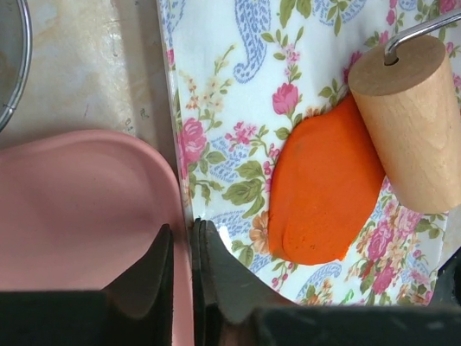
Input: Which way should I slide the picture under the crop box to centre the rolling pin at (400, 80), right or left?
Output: Left
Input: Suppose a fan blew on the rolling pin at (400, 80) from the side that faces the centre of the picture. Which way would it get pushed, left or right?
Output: Right
